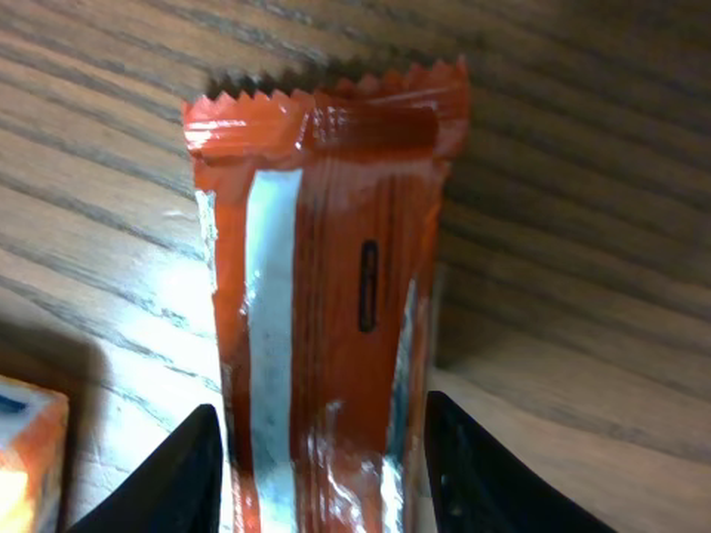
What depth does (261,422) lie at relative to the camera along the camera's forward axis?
0.09 m

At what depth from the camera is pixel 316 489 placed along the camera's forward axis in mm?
90

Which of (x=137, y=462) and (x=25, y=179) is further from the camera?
(x=137, y=462)

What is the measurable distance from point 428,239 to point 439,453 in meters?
0.04

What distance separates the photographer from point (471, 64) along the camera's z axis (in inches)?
3.50

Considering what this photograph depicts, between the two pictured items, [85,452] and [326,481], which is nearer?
[326,481]

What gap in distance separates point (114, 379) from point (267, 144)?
68mm

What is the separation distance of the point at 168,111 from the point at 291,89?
0.02 meters

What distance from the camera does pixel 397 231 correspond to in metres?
0.08

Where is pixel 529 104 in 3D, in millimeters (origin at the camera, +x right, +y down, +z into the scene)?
(32, -30, 91)

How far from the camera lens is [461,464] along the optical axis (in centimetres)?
7.3

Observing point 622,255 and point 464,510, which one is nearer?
point 464,510

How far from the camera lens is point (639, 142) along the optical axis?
0.09 metres

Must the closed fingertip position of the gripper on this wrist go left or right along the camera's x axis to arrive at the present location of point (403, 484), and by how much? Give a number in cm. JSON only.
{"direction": "right", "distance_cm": 1.8}

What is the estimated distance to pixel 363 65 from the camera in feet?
0.29

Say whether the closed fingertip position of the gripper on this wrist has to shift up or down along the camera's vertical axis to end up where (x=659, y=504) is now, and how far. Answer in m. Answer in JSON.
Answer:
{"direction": "down", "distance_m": 0.020}

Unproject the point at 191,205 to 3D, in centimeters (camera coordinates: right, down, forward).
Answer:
(-3.4, -1.3, 9.6)

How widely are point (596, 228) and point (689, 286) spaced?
23 millimetres

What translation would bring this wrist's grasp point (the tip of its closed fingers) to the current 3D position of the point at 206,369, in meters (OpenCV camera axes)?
(-0.025, -0.011, 0.014)

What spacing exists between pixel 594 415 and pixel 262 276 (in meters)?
0.08

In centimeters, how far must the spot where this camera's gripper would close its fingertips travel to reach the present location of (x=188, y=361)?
3.4

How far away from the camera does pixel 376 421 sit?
89 millimetres

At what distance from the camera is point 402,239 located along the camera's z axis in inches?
3.28

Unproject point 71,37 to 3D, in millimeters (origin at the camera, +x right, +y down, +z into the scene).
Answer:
(-54, -43, 86)

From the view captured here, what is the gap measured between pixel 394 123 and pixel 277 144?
0.02 meters
